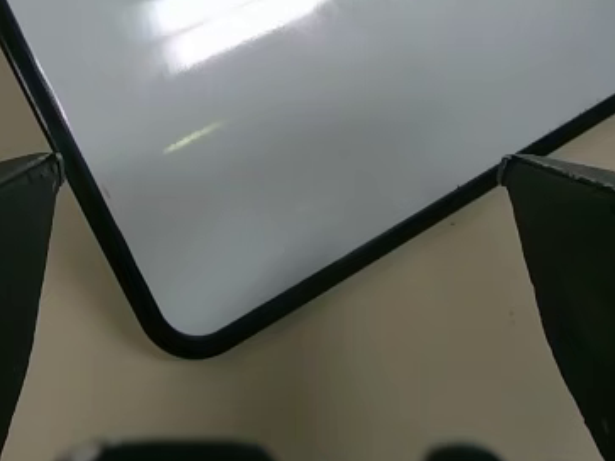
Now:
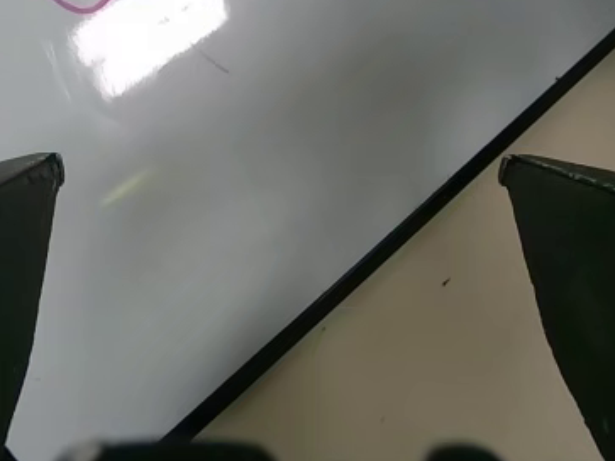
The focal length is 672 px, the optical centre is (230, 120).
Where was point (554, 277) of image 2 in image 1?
on the gripper
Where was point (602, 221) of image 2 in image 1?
on the gripper
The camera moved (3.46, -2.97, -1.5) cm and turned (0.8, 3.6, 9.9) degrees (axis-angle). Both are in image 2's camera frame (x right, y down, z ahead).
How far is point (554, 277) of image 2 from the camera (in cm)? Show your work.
In image 1: it moves with the camera, so can't triangulate
Estimated depth ≈ 8.9 cm
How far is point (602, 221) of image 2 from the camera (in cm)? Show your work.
In image 1: it moves with the camera, so can't triangulate
Estimated depth ≈ 7.9 cm
